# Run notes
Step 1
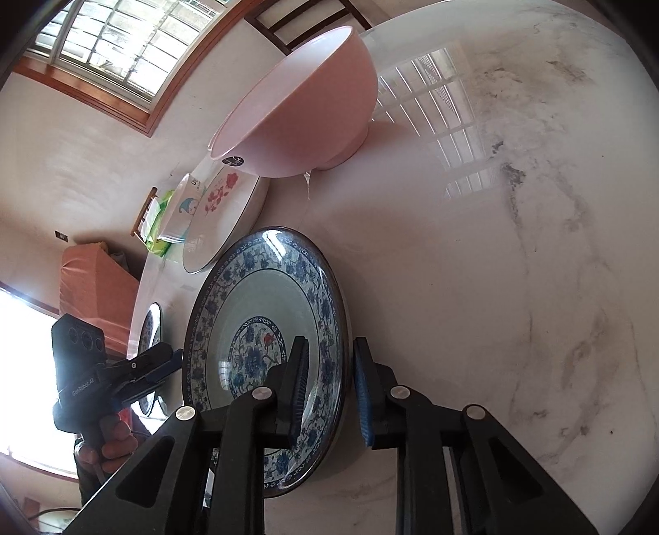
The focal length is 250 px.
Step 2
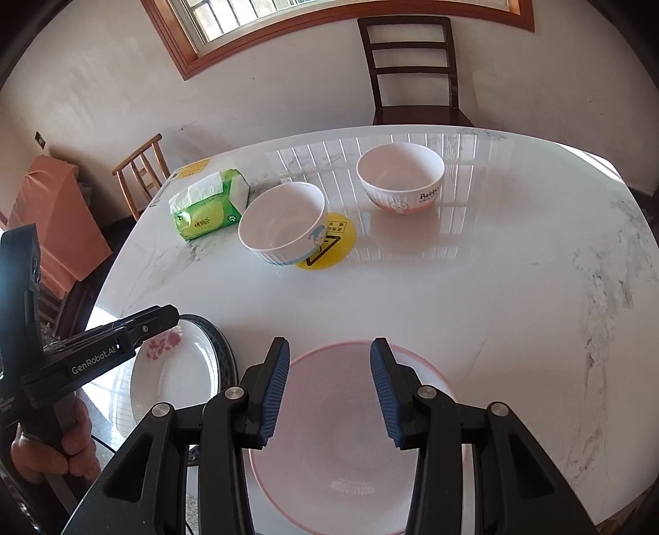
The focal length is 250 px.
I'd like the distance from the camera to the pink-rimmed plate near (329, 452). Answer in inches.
7.6
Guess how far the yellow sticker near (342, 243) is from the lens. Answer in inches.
12.9
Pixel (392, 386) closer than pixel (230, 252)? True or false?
true
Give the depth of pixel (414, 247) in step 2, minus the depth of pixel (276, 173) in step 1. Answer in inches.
5.2
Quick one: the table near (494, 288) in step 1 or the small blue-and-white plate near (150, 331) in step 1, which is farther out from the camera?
small blue-and-white plate
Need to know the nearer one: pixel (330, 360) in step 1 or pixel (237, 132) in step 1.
pixel (330, 360) in step 1
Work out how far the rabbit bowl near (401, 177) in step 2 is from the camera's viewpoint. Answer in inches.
13.4
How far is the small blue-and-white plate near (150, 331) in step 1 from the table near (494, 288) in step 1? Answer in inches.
19.7
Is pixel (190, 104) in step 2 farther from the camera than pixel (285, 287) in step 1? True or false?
true
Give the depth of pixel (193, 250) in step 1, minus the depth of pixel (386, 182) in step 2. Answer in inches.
-2.0
